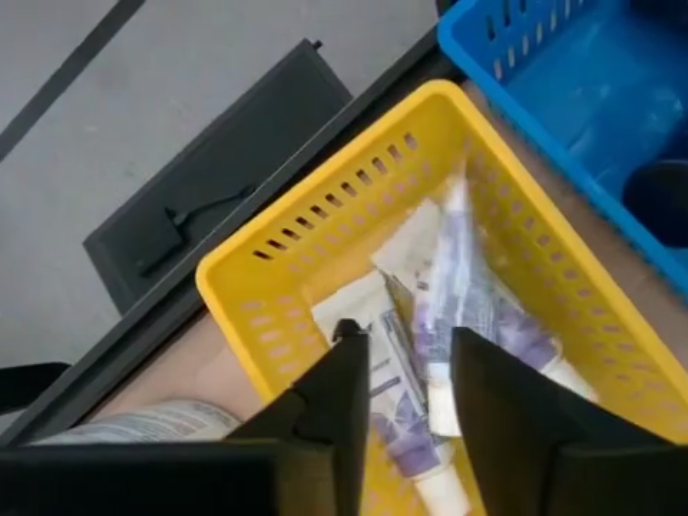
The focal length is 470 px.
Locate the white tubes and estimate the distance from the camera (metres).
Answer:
(435,376), 0.173 metres

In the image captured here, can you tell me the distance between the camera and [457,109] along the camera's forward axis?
14.4cm

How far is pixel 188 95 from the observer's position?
1.246m

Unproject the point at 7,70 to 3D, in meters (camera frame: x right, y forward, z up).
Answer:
(-1.026, 1.456, 0.572)

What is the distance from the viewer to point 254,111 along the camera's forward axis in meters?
0.589

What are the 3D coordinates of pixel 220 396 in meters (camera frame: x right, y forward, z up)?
(-0.059, 0.225, -0.067)

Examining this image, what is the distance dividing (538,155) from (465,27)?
6.8 cm

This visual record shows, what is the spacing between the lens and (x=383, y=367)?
7.34 inches

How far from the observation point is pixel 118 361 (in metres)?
0.222

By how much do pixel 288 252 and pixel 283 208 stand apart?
0.030 meters

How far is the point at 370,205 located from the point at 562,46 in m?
0.101

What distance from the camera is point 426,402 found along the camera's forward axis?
0.589 ft

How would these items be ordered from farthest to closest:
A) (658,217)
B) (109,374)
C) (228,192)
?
(228,192) → (109,374) → (658,217)

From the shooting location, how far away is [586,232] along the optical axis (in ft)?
0.597

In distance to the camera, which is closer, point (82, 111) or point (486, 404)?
point (486, 404)

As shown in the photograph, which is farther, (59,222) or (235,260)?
(59,222)

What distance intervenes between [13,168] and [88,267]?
1.382 ft

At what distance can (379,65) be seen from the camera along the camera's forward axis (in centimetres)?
109.1
